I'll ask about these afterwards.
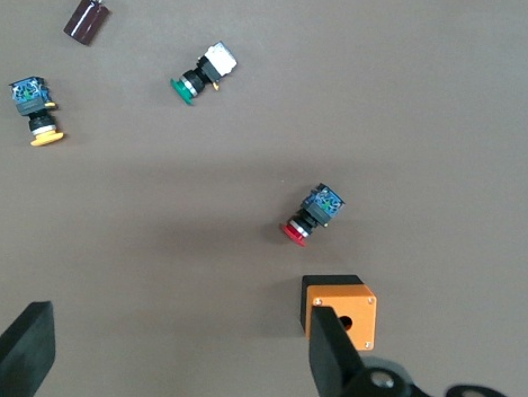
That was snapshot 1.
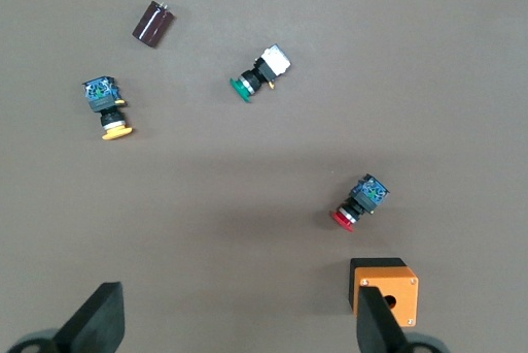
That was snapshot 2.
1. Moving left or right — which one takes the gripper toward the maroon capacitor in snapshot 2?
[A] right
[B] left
B
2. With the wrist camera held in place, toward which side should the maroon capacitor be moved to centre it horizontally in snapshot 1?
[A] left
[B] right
B
